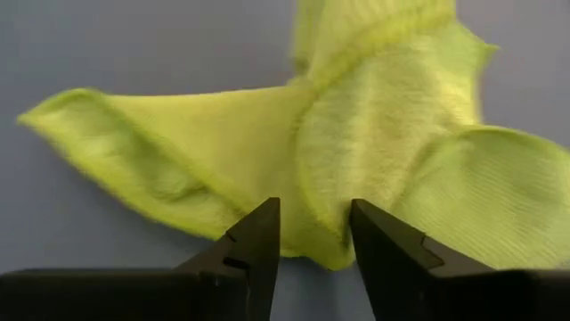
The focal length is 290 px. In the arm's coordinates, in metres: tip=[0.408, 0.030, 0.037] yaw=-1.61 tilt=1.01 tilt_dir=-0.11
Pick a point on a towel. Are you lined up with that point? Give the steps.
Towel: at (316, 234)
Going straight down, the gripper lands at: (311, 215)
Error right in the image ≈ 0.003 m
Error up in the image ≈ -0.004 m
Image right, in the arm's axes = (cos(yaw), sin(yaw)) = (cos(-1.61), sin(-1.61)) = (-0.039, -0.999)
Image up, in the arm's axes = (-sin(yaw), cos(yaw)) = (0.999, -0.039)
Move = error right × image right + error up × image up = 0.003 × (-0.039, -0.999) + (-0.004) × (0.999, -0.039) = (-0.004, -0.003) m
New position = tip + move = (0.408, 0.030) + (-0.004, -0.003) = (0.404, 0.027) m
Distance to move = √((-0.004)² + (-0.003)²) = 0.005 m
Lined up (within 0.02 m)? 0.005 < 0.02, so yes
